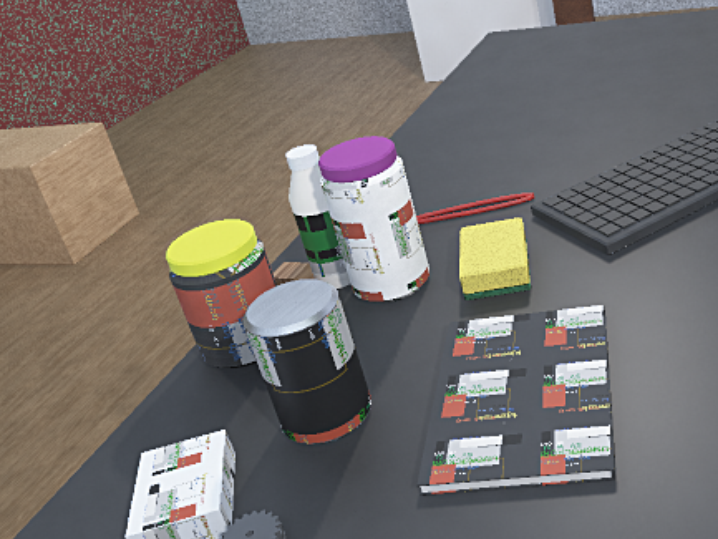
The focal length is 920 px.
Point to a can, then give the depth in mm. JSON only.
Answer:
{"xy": [309, 360], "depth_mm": 687}

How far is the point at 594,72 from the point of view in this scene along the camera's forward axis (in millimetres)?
1299

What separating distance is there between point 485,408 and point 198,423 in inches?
9.88

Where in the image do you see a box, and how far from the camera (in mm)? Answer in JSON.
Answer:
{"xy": [181, 496], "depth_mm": 677}

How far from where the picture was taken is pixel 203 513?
0.656 meters

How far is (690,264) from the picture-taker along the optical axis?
805mm

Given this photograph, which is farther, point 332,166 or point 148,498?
point 332,166

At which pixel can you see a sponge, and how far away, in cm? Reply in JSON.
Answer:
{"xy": [493, 259], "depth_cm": 84.8}

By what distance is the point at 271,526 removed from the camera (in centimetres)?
64.3

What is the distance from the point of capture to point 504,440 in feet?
2.160

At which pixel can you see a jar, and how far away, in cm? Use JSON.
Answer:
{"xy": [373, 218], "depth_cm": 83.7}

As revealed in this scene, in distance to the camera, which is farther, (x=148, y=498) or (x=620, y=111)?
(x=620, y=111)

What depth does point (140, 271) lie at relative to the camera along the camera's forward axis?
2.873 m

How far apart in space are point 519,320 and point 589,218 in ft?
0.559

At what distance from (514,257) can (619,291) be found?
10.1 centimetres

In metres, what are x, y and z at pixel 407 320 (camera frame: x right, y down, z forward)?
(0.045, 0.047, 0.849)

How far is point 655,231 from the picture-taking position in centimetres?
86.7

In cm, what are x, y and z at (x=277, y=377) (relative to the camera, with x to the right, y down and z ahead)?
(-5.9, 7.9, 69.9)

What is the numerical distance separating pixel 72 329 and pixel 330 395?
6.862 ft

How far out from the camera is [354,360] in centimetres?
71.8
